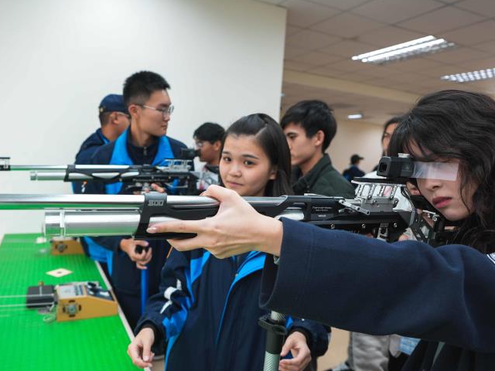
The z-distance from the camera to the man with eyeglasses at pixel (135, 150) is 2.2 meters.
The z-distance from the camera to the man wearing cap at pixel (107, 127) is 2.7 meters.
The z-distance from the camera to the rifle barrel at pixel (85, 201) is 0.7 meters.
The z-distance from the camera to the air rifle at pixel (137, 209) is 0.8 meters.
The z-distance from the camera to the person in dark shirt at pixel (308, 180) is 1.9 meters.
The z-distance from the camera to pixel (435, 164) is 0.8 meters.
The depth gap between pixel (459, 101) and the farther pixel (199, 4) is 2.3 meters.
